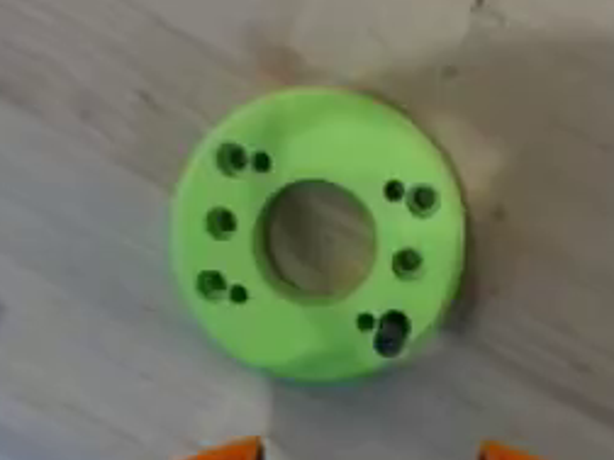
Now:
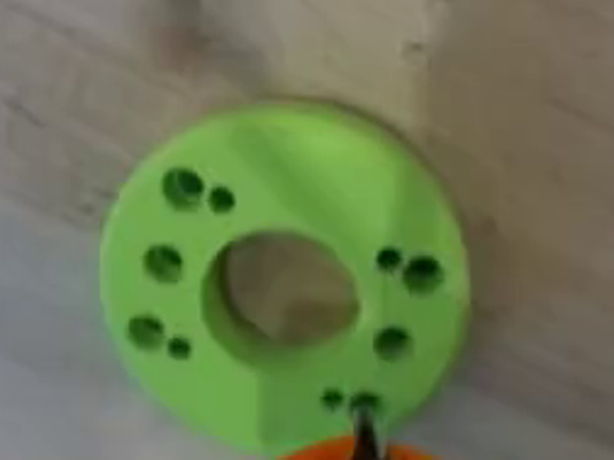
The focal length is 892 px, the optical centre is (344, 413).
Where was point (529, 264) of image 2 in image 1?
[532, 248]
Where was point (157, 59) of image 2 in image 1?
[257, 66]
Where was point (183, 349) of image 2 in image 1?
[249, 292]
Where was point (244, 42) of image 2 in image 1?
[325, 58]
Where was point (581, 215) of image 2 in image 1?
[573, 210]
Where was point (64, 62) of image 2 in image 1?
[186, 63]
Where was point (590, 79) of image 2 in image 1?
[584, 102]
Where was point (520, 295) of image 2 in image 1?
[523, 275]
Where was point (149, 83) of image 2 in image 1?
[249, 84]
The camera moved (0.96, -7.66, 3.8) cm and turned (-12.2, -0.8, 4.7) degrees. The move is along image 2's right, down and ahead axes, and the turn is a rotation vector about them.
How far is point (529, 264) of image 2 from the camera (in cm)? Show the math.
Match in image 1: (532, 248)
Lens distortion: small
Corrected for the turn = (532, 248) rotated by (12.2, 0.8, -4.7) degrees = (535, 23)
Parallax in y = 23 - 264 = -241 px
Pixels from centre = 23 - 413 = -390 px
Depth = (focal length × move down - pixels from centre × move ahead) / parallax = (892 × (-7.66) - (-390) × 3.8) / (-241) = (-6832.72 - (-1482)) / (-241) = -5350.72 / (-241) = 22.2 cm
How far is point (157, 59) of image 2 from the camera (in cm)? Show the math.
Match in image 1: (257, 66)
Lens distortion: small
Corrected for the turn = (257, 66) rotated by (12.2, 0.8, -4.7) degrees = (221, -166)
Parallax in y = -166 - 59 = -225 px
Pixels from centre = -166 - 413 = -579 px
Depth = (focal length × move down - pixels from centre × move ahead) / parallax = (892 × (-7.66) - (-579) × 3.8) / (-225) = (-6832.72 - (-2200.2)) / (-225) = -4632.52 / (-225) = 20.6 cm
